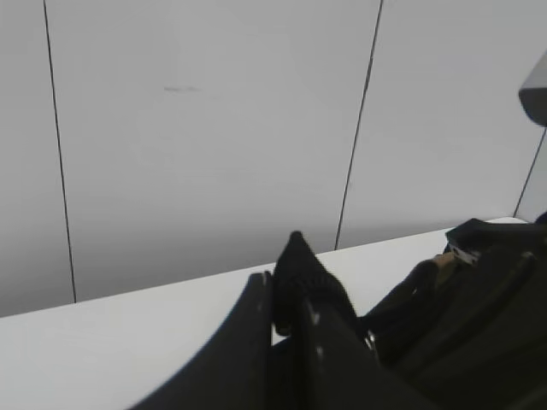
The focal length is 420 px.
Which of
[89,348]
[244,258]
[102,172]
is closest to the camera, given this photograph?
[89,348]

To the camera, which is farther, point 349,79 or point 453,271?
point 349,79

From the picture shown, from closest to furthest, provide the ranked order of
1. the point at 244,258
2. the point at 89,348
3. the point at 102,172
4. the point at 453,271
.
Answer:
the point at 453,271
the point at 89,348
the point at 102,172
the point at 244,258

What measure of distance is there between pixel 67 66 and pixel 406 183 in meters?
0.55

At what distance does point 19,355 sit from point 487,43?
0.76 meters

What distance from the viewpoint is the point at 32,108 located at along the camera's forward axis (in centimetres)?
48.1

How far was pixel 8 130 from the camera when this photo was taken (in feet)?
1.57

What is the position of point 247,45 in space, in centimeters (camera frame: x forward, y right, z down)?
(54.7, -3.7, -19.1)

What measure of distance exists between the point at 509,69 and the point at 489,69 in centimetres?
4.6

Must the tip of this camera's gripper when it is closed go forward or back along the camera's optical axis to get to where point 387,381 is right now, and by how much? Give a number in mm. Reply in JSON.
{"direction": "back", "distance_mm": 49}

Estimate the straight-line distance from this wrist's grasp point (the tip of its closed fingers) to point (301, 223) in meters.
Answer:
0.58

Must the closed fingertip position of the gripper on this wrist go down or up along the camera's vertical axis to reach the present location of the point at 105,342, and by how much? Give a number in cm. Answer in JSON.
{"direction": "down", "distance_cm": 12.4}

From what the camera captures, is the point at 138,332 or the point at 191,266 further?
the point at 191,266

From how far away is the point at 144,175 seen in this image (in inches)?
22.12

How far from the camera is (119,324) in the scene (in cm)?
46.6

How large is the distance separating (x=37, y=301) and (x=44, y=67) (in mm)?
311

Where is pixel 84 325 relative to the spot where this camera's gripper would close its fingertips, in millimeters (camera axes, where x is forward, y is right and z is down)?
(339, -210, 112)

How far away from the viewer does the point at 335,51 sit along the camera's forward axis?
59.6cm

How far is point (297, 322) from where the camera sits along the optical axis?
9.2 cm

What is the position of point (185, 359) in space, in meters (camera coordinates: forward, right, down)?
(0.430, -0.093, 0.169)

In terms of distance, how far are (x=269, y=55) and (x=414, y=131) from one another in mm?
289

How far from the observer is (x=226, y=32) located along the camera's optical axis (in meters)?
0.53

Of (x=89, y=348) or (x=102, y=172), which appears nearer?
(x=89, y=348)

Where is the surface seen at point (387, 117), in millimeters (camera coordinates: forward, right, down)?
(671, 178, -121)

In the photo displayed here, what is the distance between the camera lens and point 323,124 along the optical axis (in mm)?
635

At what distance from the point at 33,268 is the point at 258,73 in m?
0.39

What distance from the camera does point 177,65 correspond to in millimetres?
523
